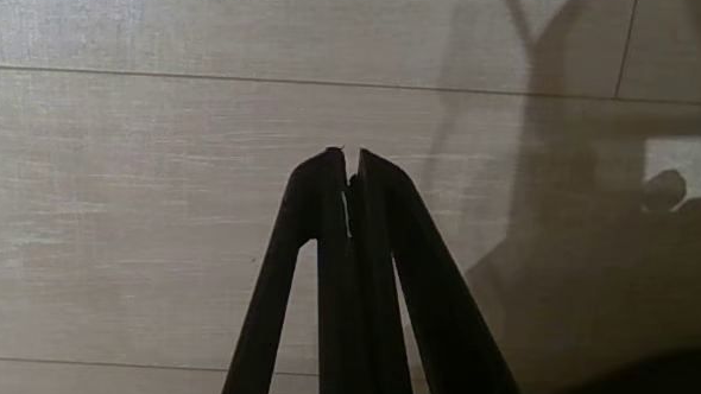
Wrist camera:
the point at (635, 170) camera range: 47.8 cm
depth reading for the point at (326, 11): 43.0 cm
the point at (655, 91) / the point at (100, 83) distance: 32.0 cm
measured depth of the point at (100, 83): 43.3 cm
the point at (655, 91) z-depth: 46.2 cm
